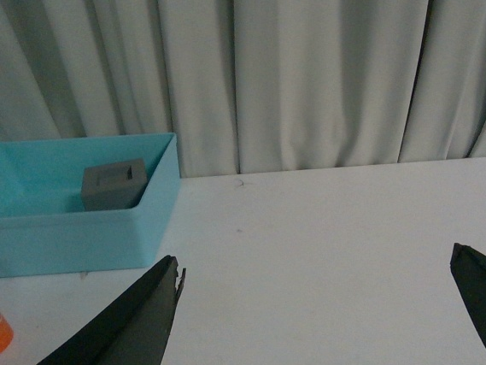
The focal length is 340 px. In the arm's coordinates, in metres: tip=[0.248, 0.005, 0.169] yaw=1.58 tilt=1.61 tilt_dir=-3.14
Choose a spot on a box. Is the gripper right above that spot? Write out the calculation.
Box: at (55, 245)
Going straight down, the gripper lands: below the picture
Offset right in the picture ~ -0.288 m
Offset up in the picture ~ 0.258 m
Picture right, in the arm's axes = (cos(yaw), sin(yaw)) = (cos(1.58), sin(1.58)) = (-0.009, 1.000)
Picture up, in the arm's axes = (-sin(yaw), cos(yaw)) = (-1.000, -0.009)
Move = offset right * picture right + offset up * picture up = -0.288 * (-0.009, 1.000) + 0.258 * (-1.000, -0.009) = (-0.255, -0.290) m
Target = tip + move = (0.248, 0.005) + (-0.255, -0.290) = (-0.007, -0.285) m
Distance to move = sqrt((-0.255)**2 + (-0.290)**2) = 0.386 m
Lined up (within 0.02 m)? 0.386 >= 0.02, so no
